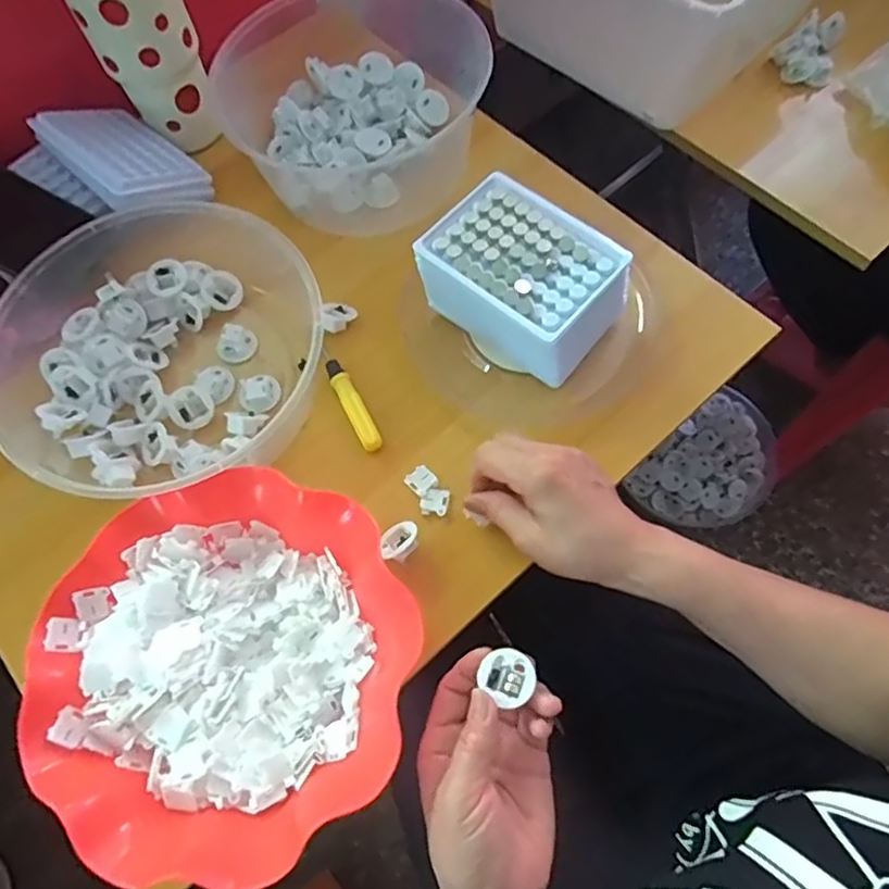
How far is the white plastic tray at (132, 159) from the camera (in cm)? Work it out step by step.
Edge pixels: (28, 120), (212, 196)
Real size ~ 17.7 cm
Size in the image = sqrt((212 - 28)**2 + (196 - 120)**2) = 199 px
Focal length ~ 640 px
Depth = focal length * real size / size in the image = 640 * 17.7 / 199 = 56.9 cm
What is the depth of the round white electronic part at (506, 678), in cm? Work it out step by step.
Edge pixels: (505, 647), (505, 710)
Real size ~ 3.7 cm
Size in the image = 710 - 647 = 63 px
Depth = focal length * real size / size in the image = 640 * 3.7 / 63 = 37.6 cm
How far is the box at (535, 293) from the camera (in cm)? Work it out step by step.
Edge pixels: (446, 213), (599, 340)
Real size ~ 15.1 cm
Size in the image = sqrt((599 - 446)**2 + (340 - 213)**2) = 199 px
Depth = focal length * real size / size in the image = 640 * 15.1 / 199 = 48.6 cm
